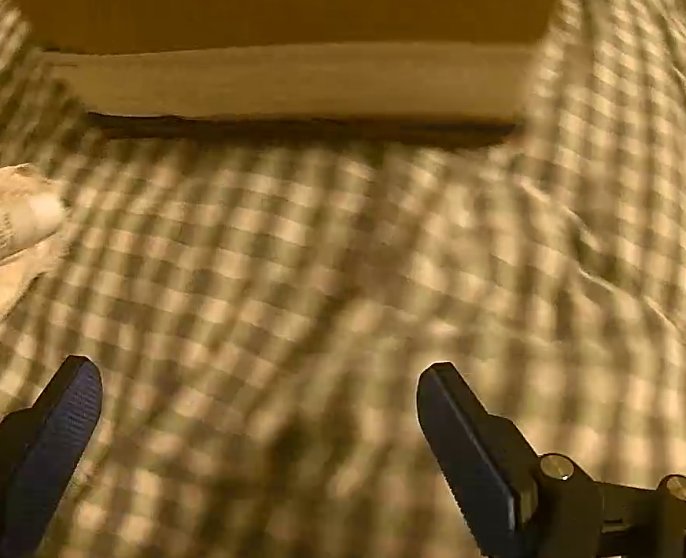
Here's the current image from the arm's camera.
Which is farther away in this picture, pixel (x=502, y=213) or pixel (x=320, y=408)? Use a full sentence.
In this photo, of pixel (x=502, y=213) and pixel (x=320, y=408), the more distant one is pixel (x=502, y=213).
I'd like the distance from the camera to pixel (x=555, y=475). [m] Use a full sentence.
Pixel (x=555, y=475) is at a depth of 0.078 m.
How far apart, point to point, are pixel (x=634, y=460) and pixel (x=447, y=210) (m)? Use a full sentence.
The actual distance between pixel (x=634, y=460) and pixel (x=447, y=210) is close to 0.118 m.
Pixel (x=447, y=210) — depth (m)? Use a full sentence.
From the viewpoint of this photo, pixel (x=447, y=210) is 0.190 m away.
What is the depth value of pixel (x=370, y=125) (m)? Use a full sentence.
Measured from the camera, pixel (x=370, y=125) is 0.205 m away.
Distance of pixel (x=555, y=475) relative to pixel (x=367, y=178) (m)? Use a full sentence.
Measured in 3D, the distance from pixel (x=367, y=178) to pixel (x=555, y=475) is 0.154 m.
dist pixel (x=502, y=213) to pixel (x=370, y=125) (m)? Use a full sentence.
The direct distance between pixel (x=502, y=213) and pixel (x=370, y=125) works out to 0.068 m.
